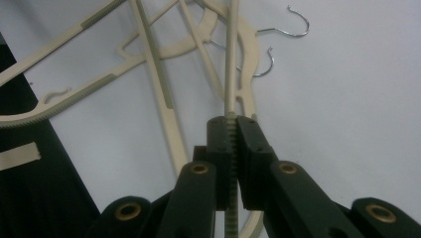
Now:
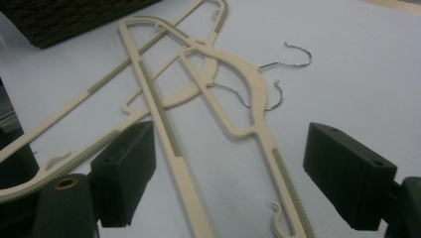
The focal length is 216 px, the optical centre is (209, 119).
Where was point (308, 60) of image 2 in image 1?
[305, 32]
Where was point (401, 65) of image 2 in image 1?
[385, 53]
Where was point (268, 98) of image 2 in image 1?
[259, 65]
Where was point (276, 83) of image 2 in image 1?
[269, 51]
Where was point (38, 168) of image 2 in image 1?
[36, 100]
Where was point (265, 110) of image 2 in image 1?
[254, 76]
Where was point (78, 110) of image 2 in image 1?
[72, 45]
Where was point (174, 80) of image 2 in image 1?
[171, 29]
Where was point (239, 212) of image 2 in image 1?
hidden
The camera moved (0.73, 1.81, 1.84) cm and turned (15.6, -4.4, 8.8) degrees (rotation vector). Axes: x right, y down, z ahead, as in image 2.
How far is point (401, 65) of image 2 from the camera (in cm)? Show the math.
In image 1: (385, 53)
Lens distortion: small
With the camera's turn undone = (385, 53) rotated by (-15.6, 4.4, -8.8) degrees = (394, 84)
Disparity in y = 84 - 65 = 19 px
Pixels from centre = 84 - 119 = -35 px
Depth = (focal length * move down - pixels from centre * move ahead) / disparity = (216 * 1.81 - (-35) * 1.84) / 19 = (390.96 - (-64.4)) / 19 = 455.36 / 19 = 24.0 cm
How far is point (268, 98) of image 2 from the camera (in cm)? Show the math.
In image 1: (259, 65)
Lens distortion: small
With the camera's turn undone = (259, 65) rotated by (-15.6, 4.4, -8.8) degrees = (270, 116)
Disparity in y = 116 - 98 = 18 px
Pixels from centre = 116 - 119 = -3 px
Depth = (focal length * move down - pixels from centre * move ahead) / disparity = (216 * 1.81 - (-3) * 1.84) / 18 = (390.96 - (-5.52)) / 18 = 396.48 / 18 = 22.0 cm
